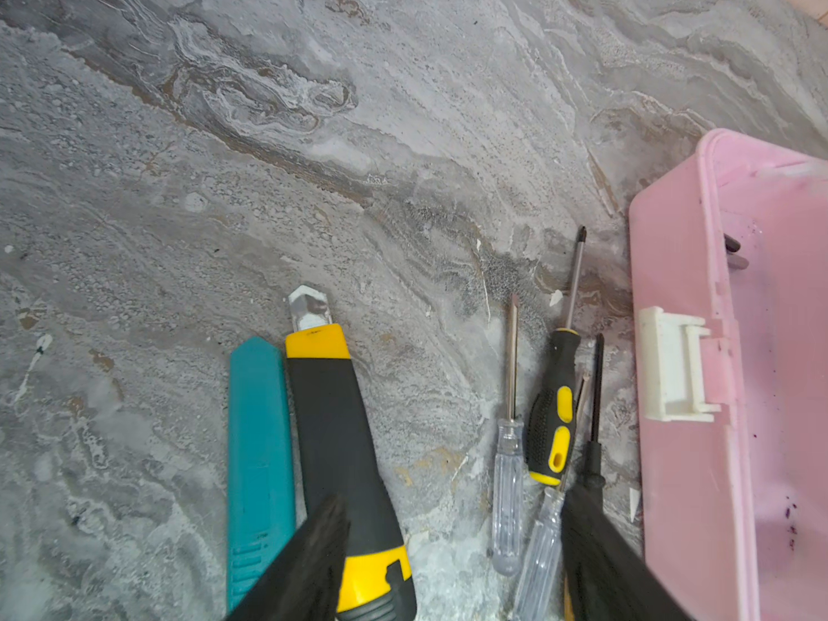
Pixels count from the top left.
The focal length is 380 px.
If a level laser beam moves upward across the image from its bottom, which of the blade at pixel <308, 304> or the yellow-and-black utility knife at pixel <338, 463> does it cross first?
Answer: the yellow-and-black utility knife
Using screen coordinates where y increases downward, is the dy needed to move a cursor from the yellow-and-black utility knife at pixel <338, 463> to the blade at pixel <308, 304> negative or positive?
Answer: negative
